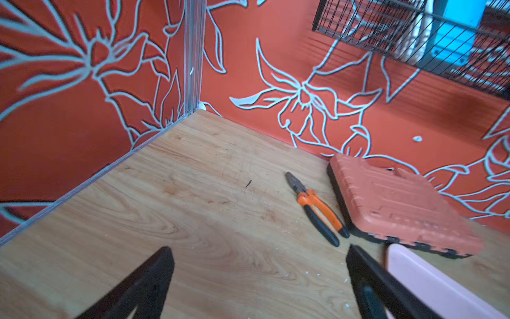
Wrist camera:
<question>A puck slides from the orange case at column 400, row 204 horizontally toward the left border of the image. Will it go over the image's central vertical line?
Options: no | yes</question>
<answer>yes</answer>
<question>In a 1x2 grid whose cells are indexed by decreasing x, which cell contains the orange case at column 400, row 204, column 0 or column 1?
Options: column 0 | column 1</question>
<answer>column 0</answer>
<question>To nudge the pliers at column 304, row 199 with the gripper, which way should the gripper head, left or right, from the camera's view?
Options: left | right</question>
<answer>right</answer>
